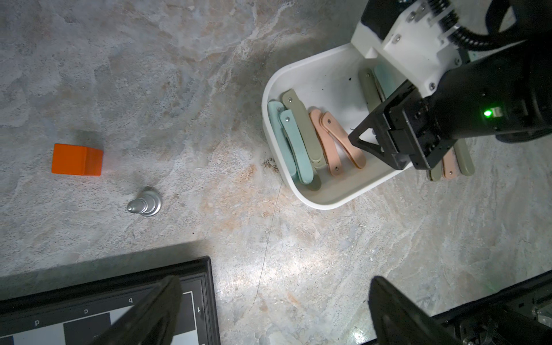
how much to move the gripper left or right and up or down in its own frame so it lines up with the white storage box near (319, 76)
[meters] right 0.066 / up 0.082
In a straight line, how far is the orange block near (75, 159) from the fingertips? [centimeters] 23.8
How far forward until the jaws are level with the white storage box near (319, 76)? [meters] 0.239
